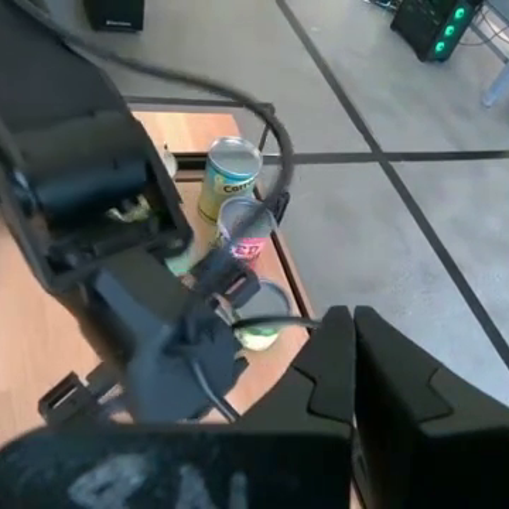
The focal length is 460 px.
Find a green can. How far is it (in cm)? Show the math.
Location: (235, 157)
Endpoints: (205, 175), (253, 185)
Apparent size = √((253 − 205)² + (185 − 175)²) = 49 px
Physical size ≈ 6.1 cm
Depth = focal length × physical size / apparent size = 460 × 6.1 / 49 = 57.3 cm
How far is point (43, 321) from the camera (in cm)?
51.5
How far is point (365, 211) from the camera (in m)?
2.181
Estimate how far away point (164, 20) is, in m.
2.736
